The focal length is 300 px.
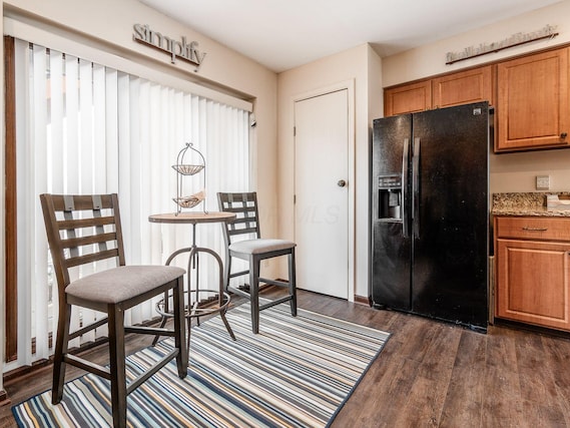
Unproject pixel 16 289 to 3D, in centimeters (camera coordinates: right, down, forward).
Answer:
(-154, 43, 169)

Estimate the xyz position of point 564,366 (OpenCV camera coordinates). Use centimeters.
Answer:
(167, 91, 188)

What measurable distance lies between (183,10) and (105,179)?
1.42 m

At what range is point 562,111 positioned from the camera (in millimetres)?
2361

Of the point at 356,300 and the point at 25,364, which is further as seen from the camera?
the point at 356,300

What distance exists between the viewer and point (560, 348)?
211 cm

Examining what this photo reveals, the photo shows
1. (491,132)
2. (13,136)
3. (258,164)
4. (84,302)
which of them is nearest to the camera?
(84,302)

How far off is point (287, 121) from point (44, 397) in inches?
122

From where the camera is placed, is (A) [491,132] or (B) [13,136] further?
(A) [491,132]

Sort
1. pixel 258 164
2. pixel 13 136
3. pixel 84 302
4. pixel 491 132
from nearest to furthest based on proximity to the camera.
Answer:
pixel 84 302 → pixel 13 136 → pixel 491 132 → pixel 258 164

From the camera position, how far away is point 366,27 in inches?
104

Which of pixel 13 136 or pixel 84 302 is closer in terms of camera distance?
pixel 84 302

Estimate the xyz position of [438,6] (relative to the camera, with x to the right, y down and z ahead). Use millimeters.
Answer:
(1169, -1587, 2364)

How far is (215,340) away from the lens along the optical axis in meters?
2.16

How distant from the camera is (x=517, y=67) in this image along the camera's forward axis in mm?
2540

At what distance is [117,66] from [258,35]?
1.28 m

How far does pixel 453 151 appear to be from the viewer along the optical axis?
2.43m

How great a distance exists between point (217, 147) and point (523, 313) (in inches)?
114

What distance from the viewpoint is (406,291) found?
2.66 meters

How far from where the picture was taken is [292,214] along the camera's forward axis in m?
3.49

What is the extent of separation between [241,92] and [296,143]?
0.80m

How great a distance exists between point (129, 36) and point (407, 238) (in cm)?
266

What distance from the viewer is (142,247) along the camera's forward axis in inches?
91.1
